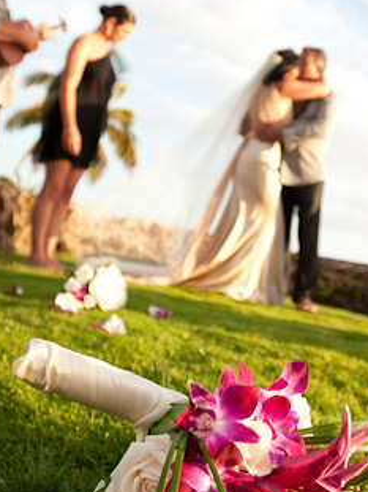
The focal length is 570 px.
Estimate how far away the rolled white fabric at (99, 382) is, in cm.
98.7
